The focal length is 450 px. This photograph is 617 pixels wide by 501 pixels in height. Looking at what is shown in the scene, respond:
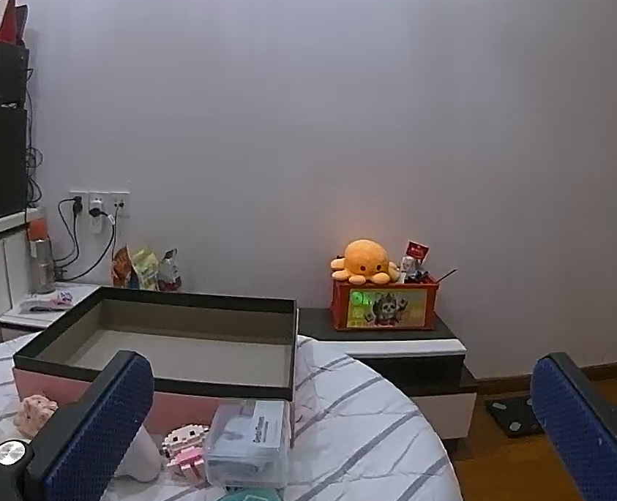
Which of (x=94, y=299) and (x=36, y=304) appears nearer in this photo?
(x=94, y=299)

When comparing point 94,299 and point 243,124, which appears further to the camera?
point 243,124

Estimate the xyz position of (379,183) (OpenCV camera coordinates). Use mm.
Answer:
(245, -230, 1541)

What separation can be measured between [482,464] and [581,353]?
841 mm

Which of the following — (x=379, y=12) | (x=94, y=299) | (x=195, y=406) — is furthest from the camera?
(x=379, y=12)

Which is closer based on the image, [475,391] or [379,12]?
[475,391]

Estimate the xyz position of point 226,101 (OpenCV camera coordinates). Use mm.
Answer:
(-282, -500, 1452)

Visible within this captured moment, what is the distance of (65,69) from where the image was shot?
1.39 meters

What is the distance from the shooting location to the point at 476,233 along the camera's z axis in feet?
5.24

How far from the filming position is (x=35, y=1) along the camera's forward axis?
1.31 metres

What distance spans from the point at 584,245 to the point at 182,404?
1788 millimetres

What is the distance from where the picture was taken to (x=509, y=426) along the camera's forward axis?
146.4 centimetres

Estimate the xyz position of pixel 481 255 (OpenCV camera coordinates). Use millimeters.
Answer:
(651, 23, 1617)

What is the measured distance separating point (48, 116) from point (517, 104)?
1751mm

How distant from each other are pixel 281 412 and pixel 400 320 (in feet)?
3.72

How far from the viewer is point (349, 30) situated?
1.42m

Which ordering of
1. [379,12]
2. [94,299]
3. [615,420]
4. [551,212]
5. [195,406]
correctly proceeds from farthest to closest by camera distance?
[551,212], [379,12], [94,299], [195,406], [615,420]

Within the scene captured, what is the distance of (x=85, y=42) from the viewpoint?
1.37 meters

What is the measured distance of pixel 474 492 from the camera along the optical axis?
1.15 m

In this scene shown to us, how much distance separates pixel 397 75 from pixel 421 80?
3.41 inches

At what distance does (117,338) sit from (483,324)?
4.833 ft

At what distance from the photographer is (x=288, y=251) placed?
61.93 inches

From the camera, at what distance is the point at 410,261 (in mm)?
1588
